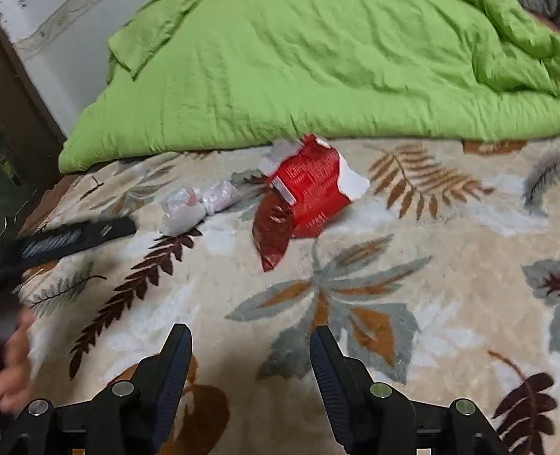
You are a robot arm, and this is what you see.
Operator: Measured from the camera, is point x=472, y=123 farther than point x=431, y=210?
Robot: yes
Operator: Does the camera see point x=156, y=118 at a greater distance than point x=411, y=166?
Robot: yes
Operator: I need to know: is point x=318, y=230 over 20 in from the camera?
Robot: no
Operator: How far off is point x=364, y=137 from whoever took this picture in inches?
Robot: about 15.8 in
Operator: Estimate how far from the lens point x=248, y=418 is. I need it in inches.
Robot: about 6.7 in
